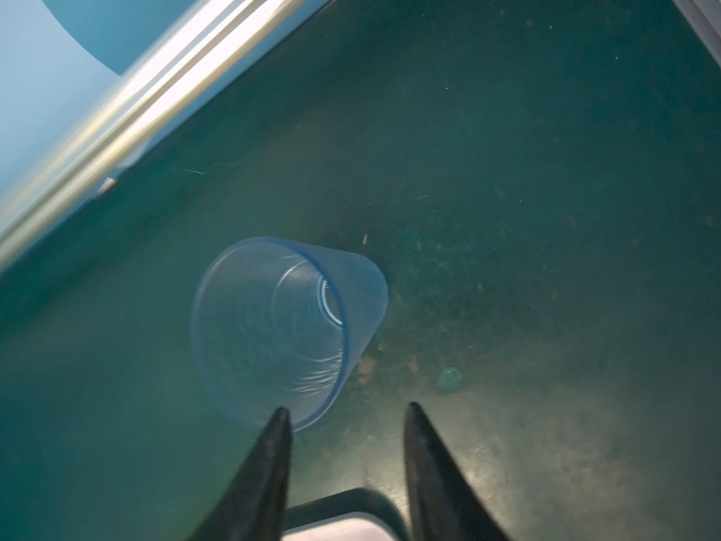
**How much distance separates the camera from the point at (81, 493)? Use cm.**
about 36.9 cm

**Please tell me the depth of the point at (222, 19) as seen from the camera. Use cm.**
about 20.6 cm

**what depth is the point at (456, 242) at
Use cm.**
about 24.5 cm

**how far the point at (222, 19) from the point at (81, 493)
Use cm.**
about 52.8 cm

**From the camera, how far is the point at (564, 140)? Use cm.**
about 22.4 cm

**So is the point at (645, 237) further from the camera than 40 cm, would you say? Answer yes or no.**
no

